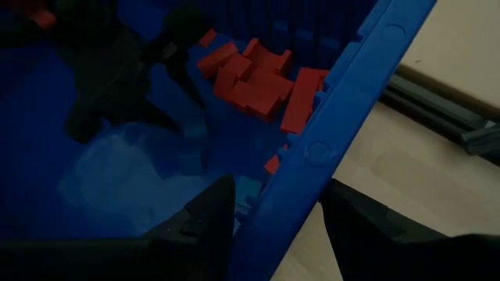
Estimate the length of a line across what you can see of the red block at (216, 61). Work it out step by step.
Real span ≈ 5.9 cm
Edges: (201, 71), (236, 48)
Apparent span = sqrt((236 - 201)^2 + (71 - 48)^2) = 42 px
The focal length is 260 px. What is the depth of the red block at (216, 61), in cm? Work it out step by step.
Distance from the camera = focal length * real span / apparent span = 260 * 5.9 / 42 = 36.5 cm
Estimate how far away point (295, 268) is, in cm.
25.0
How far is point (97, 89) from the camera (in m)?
0.20
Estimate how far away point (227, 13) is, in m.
0.34
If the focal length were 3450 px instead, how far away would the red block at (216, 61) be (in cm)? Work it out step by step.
Distance from the camera = focal length * real span / apparent span = 3450 * 5.9 / 42 = 484.6 cm
